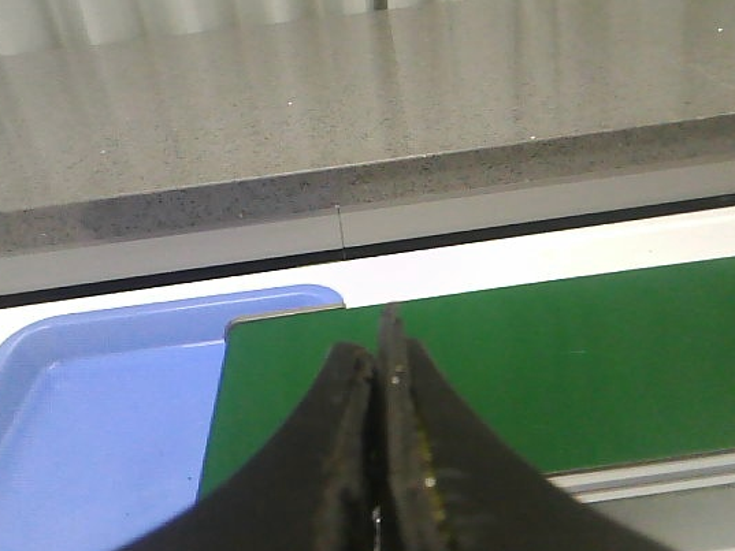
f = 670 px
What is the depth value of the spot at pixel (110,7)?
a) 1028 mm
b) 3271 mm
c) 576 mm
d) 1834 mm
a) 1028 mm

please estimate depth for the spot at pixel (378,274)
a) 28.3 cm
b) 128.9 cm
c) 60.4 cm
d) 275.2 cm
c) 60.4 cm

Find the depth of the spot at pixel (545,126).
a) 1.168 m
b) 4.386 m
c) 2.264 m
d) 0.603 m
d) 0.603 m

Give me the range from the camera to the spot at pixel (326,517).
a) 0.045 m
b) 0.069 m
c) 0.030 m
b) 0.069 m

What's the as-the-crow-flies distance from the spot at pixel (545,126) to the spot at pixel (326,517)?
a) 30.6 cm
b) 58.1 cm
b) 58.1 cm

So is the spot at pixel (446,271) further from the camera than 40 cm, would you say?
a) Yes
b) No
a) Yes

